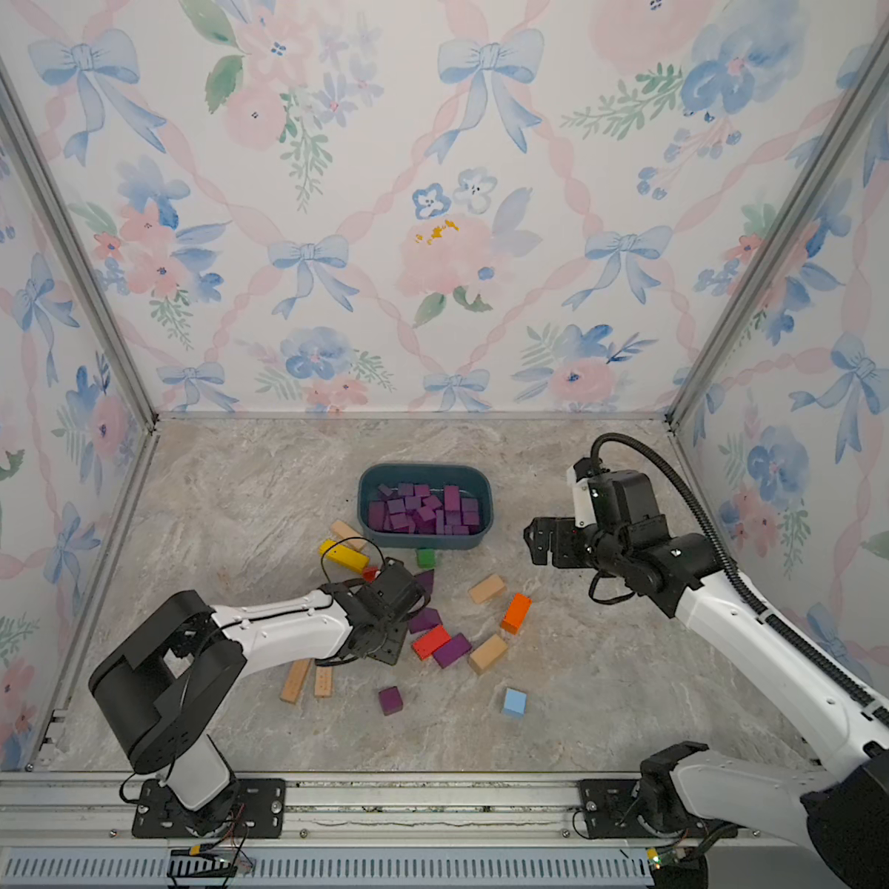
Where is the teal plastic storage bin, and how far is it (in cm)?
(424, 506), 104.1 cm
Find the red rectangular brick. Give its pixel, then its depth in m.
(424, 646), 0.903 m
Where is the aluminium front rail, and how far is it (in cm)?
(344, 830), 74.5 cm
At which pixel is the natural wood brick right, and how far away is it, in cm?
(493, 586), 96.5 cm
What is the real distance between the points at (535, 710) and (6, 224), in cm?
106.5
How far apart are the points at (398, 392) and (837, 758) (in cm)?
94.2
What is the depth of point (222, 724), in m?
0.83
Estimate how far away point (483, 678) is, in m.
0.88
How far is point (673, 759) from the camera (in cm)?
66.3
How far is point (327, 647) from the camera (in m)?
0.62
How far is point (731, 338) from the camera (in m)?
1.06
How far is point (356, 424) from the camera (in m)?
1.22
